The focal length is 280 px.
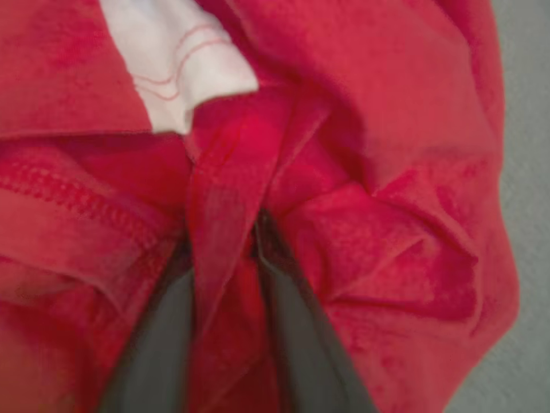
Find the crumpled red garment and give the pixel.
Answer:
(389, 172)

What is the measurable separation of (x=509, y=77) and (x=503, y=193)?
5.9 cm

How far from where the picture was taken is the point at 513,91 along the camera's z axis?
14.1 cm

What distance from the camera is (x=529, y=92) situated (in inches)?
5.71

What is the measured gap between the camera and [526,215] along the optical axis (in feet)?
0.437

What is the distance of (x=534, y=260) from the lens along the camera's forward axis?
0.432 feet

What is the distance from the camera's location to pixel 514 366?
0.124 meters

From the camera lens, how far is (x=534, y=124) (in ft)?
0.467

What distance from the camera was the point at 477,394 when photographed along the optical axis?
0.117 metres

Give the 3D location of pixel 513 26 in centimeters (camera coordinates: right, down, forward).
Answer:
(12.3, -9.3, 15.0)

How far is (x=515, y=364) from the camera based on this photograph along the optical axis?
0.124 m

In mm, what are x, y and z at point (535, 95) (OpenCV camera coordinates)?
(128, -55, 146)
